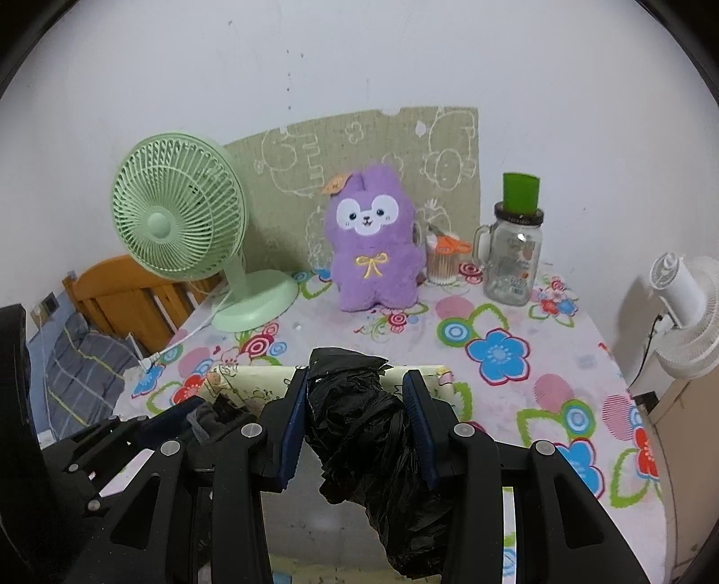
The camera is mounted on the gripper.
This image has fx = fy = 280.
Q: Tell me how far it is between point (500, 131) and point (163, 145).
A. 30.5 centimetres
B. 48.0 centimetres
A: B.
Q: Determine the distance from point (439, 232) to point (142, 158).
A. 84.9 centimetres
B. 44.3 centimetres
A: B.
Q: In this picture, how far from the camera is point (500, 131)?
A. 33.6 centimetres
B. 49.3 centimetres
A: A.
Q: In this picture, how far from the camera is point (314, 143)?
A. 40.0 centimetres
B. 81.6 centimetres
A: A.
